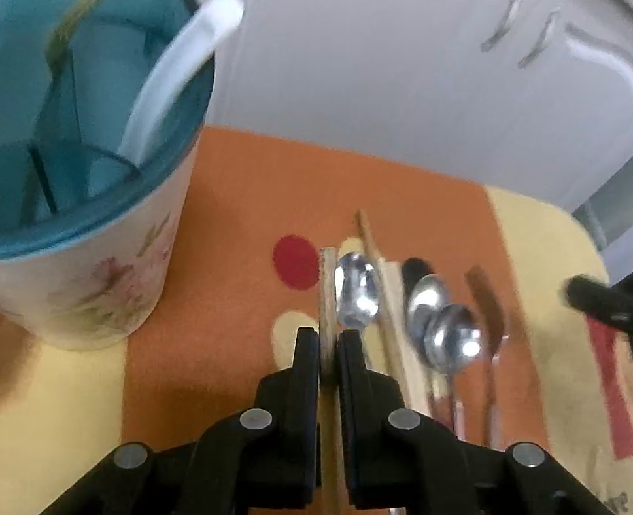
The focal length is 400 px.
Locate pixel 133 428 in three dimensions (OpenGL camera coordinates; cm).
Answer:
(-8.5, -8.0, -16.1)

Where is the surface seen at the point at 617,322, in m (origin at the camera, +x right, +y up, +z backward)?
(0.155, -0.035, -0.164)

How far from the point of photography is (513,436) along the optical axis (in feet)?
0.705

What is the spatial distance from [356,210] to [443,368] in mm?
118

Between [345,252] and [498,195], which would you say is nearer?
[345,252]

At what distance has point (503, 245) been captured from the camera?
0.301 metres

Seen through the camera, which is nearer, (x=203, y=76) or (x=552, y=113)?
(x=203, y=76)

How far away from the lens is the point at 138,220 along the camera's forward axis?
0.101 m

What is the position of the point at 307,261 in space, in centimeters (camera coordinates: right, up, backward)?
(-0.6, -0.2, -23.7)

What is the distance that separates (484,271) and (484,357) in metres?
0.069

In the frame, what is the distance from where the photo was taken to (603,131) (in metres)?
0.601

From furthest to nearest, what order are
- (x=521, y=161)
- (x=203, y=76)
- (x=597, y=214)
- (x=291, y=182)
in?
1. (x=597, y=214)
2. (x=521, y=161)
3. (x=291, y=182)
4. (x=203, y=76)

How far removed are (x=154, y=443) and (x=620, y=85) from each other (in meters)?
0.793

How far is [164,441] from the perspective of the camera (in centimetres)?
16.3

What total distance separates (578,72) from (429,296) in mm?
550

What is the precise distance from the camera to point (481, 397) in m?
0.224

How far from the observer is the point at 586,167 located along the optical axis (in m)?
0.696

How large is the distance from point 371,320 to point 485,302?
0.094 meters

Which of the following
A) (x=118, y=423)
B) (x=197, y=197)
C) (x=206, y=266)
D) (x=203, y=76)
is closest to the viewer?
(x=203, y=76)

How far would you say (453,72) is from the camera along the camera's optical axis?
0.522 metres

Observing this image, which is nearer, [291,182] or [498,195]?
[291,182]

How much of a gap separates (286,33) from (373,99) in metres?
0.170

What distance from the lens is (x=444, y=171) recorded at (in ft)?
2.324
